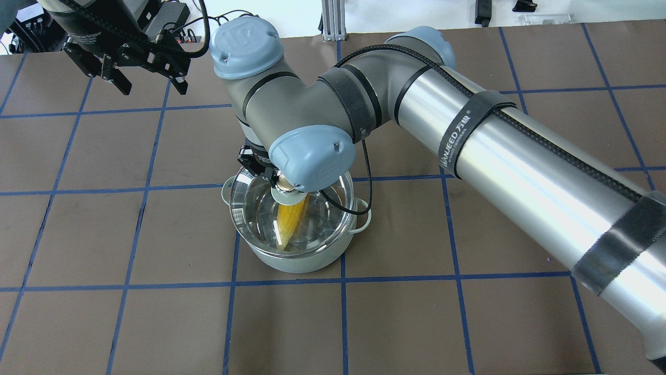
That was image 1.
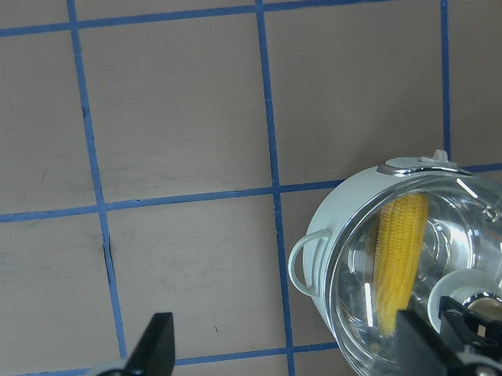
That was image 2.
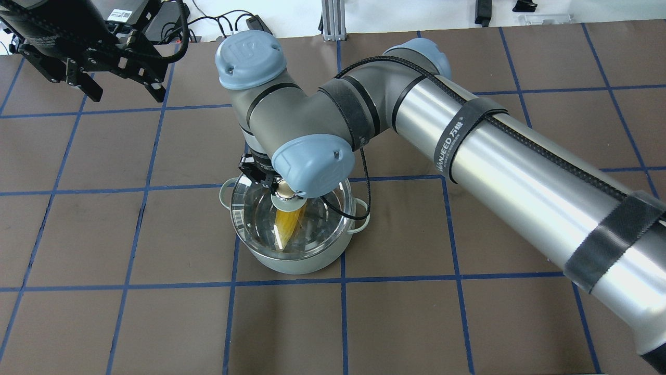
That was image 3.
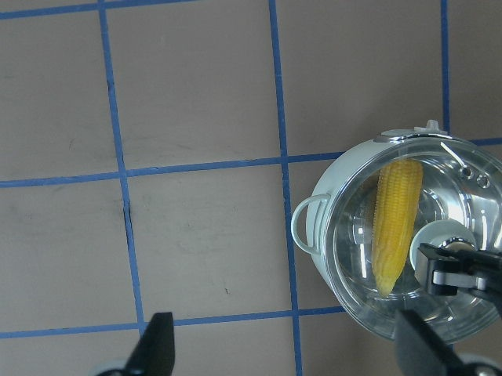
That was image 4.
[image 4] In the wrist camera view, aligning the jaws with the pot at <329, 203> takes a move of seventy-five millimetres right and fifteen millimetres up.
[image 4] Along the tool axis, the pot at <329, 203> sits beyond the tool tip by two hundred fifty-six millimetres.
